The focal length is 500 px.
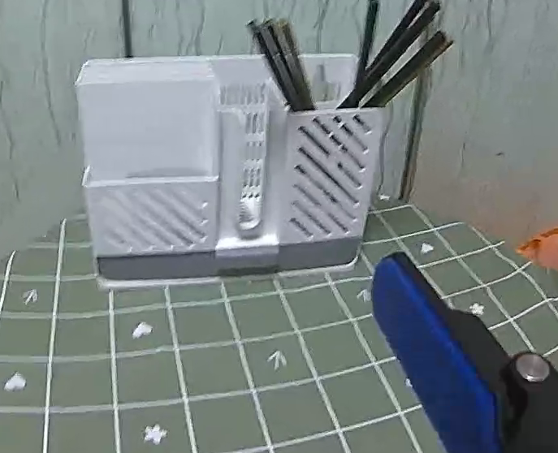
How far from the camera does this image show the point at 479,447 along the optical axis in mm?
73

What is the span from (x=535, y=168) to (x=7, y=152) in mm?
949

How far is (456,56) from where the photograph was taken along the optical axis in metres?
0.71

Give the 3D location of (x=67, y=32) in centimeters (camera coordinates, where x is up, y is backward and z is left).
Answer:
(28.5, -65.3, 31.0)

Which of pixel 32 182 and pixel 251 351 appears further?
pixel 32 182

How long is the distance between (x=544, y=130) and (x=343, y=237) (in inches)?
22.51

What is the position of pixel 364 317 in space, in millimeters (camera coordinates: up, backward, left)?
(-79, -424, -75)

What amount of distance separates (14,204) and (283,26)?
0.72 meters

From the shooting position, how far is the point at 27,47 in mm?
659

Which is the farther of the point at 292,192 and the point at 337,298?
the point at 337,298

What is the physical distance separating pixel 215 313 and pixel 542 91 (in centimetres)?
67.6

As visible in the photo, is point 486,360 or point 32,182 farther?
point 32,182

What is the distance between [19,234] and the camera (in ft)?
2.83

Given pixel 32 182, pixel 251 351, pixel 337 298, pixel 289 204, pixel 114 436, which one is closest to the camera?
pixel 114 436

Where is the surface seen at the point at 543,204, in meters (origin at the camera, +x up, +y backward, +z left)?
(0.015, -0.893, -0.528)

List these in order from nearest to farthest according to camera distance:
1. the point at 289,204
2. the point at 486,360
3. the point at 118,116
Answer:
1. the point at 486,360
2. the point at 118,116
3. the point at 289,204

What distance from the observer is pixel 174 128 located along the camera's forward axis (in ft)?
1.21

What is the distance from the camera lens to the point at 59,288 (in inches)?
16.43

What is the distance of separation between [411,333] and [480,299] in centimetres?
38.9

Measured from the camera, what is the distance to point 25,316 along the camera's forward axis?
0.38 metres

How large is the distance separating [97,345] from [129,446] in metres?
0.10

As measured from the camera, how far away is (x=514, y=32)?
0.69 m

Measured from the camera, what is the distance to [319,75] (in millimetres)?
440
